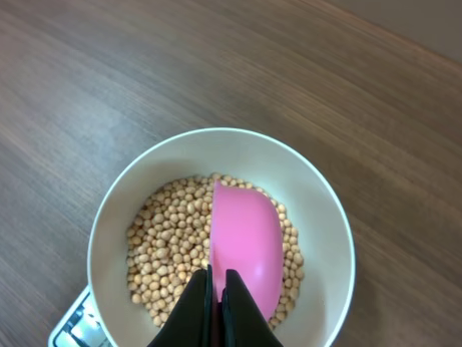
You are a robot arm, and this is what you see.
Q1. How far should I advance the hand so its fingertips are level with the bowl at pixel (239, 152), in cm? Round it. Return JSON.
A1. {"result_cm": 16}

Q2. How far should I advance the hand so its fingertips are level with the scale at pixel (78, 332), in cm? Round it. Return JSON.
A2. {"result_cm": 11}

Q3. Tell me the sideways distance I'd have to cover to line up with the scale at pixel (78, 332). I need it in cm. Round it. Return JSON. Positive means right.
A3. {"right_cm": -12}

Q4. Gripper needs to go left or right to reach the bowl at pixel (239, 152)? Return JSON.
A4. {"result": "right"}

